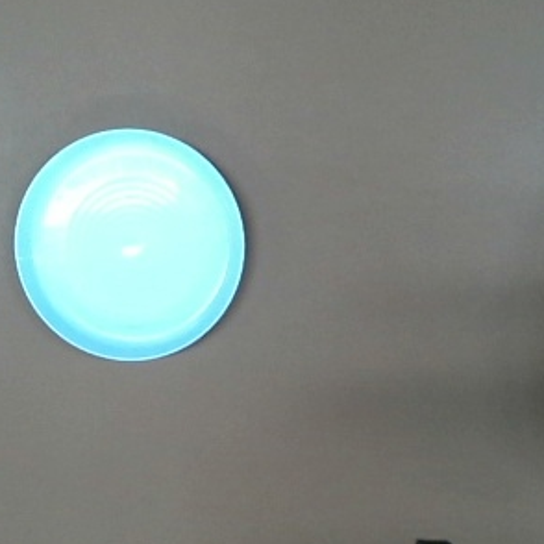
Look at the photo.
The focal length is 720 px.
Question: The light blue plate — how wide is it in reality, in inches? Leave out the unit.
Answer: 7.3

